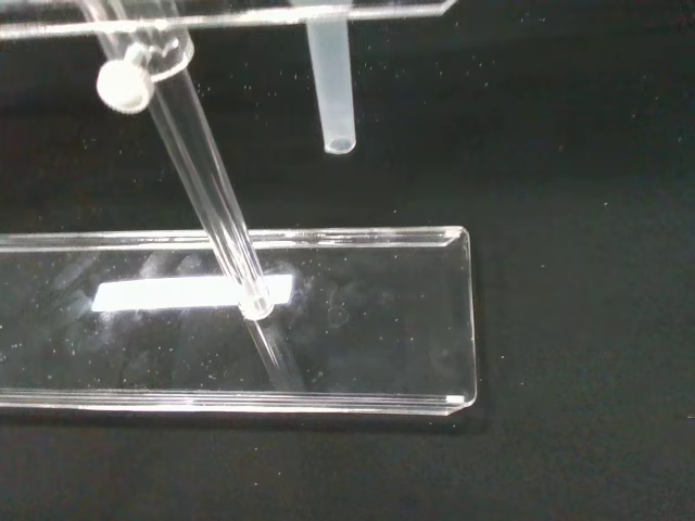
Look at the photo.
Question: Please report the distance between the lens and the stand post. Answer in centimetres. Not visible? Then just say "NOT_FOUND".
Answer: 23.9

